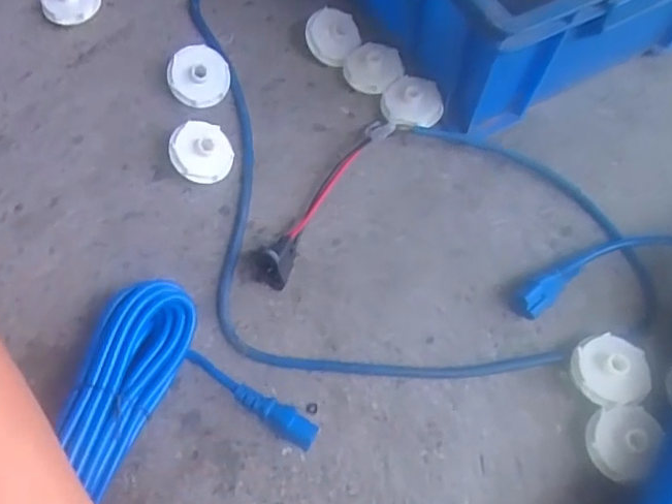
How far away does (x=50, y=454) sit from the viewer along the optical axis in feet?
0.874

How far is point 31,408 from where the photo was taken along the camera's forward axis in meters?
0.271

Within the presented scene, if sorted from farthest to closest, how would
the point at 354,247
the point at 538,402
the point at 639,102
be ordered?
the point at 639,102, the point at 354,247, the point at 538,402

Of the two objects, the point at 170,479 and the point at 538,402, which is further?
the point at 538,402

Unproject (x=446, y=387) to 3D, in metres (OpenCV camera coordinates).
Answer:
(0.083, 0.102, 0.467)

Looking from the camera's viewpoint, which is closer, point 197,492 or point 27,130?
point 197,492

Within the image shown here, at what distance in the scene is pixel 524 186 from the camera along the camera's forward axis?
1.782ft

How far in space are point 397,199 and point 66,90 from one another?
0.321 meters

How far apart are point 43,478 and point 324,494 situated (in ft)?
0.724

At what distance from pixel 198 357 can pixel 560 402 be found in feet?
0.897

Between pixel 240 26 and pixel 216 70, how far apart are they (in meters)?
0.080

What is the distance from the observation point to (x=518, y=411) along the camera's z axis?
46.5cm

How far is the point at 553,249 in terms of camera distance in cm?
51.9

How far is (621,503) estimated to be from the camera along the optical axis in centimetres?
43.1

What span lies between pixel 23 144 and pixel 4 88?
0.073 meters

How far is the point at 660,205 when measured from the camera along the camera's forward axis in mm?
551

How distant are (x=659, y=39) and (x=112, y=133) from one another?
20.53 inches

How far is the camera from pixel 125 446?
1.326ft

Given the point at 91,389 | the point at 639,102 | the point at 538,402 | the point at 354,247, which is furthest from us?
the point at 639,102

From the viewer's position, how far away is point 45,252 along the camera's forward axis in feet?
1.625

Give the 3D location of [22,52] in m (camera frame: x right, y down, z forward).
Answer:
(-0.303, -0.193, 0.584)

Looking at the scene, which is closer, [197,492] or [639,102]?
[197,492]

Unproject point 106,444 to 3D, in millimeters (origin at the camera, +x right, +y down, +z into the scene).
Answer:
(-150, 126, 397)
